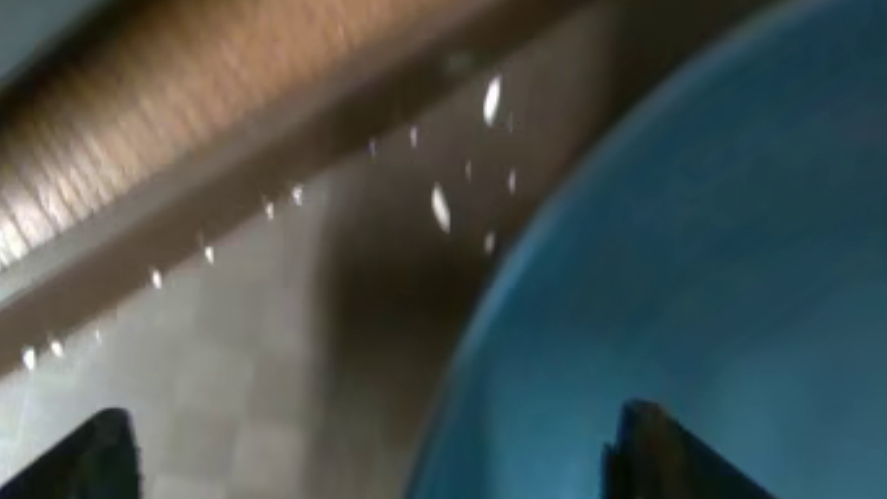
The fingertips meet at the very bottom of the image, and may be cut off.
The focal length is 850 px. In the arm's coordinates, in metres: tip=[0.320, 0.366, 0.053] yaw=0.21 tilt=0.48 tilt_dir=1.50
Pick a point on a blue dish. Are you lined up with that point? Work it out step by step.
Blue dish: at (872, 235)
Spot straight below the gripper: (314, 371)
Offset right in the image ~ 0.103 m
Offset up in the image ~ 0.025 m
Image right, in the arm's axes = (cos(yaw), sin(yaw)) = (cos(0.21), sin(0.21)) = (0.978, 0.208)
Image up, in the arm's axes = (-sin(yaw), cos(yaw)) = (-0.208, 0.978)
Move = offset right * image right + offset up * image up = 0.103 * (0.978, 0.208) + 0.025 * (-0.208, 0.978) = (0.096, 0.046) m
Target = tip + move = (0.320, 0.366) + (0.096, 0.046) = (0.416, 0.412) m
Length of the move = sqrt(0.096**2 + 0.046**2) = 0.106 m
Lined up (within 0.02 m)? 0.106 >= 0.02, so no
